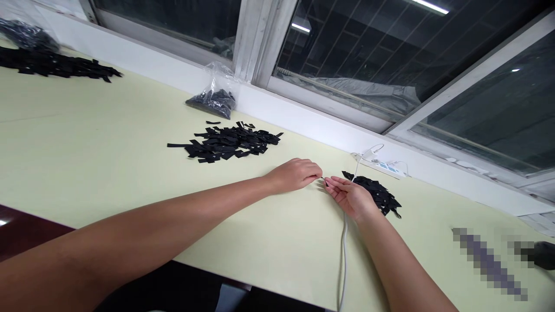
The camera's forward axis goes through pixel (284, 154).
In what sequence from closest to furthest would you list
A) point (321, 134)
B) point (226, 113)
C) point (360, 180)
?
point (360, 180) < point (226, 113) < point (321, 134)

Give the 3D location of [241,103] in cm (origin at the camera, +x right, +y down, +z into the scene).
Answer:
(-19.0, -29.9, 60.9)

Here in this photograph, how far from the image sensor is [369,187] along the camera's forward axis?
43.5 centimetres

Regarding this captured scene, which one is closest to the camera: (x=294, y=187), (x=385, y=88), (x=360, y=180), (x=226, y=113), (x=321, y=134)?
(x=294, y=187)

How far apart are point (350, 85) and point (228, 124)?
69.5 cm

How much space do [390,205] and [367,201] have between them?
222 mm

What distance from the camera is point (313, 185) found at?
1.289ft

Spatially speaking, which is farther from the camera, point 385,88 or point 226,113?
point 385,88

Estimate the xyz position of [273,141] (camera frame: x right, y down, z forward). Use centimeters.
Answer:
(-4.3, -6.4, 50.2)

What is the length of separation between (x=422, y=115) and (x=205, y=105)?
0.84 meters

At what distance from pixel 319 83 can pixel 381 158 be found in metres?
0.61

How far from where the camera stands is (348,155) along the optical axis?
0.67 m

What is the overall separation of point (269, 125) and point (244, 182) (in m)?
0.49

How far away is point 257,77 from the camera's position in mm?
623

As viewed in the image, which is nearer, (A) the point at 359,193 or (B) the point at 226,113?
(A) the point at 359,193

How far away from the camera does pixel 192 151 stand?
0.34m

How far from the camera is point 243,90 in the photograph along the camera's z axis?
56.9 cm

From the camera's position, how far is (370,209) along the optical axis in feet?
0.92

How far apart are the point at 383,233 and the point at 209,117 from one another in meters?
0.64

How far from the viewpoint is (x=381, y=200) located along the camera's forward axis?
417mm

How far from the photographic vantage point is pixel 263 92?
57.9 centimetres

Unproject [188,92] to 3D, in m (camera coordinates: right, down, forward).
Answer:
(-0.403, -0.342, 0.578)

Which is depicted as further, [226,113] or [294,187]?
[226,113]
